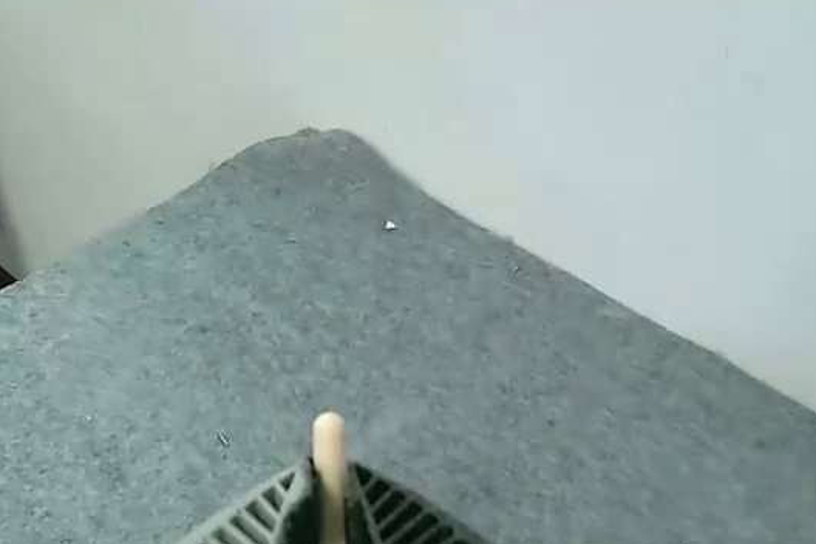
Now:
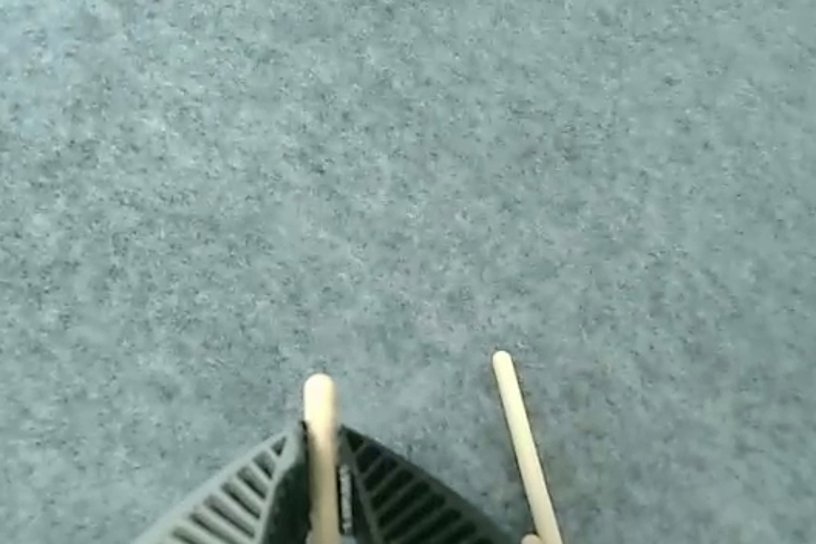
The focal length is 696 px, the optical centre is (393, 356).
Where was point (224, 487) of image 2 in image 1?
on the gripper
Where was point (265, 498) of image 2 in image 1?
on the gripper
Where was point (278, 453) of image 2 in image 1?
on the gripper
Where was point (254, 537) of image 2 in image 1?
on the gripper
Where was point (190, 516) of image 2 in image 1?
on the gripper
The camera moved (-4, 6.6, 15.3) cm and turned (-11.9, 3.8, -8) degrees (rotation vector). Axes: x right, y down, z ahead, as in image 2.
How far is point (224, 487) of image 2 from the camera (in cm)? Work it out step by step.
Same point in image 1: it moves with the camera, so can't triangulate
Depth by eye: about 10.8 cm
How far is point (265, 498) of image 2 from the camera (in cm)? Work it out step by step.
Same point in image 1: it moves with the camera, so can't triangulate
Depth by eye: about 10.6 cm
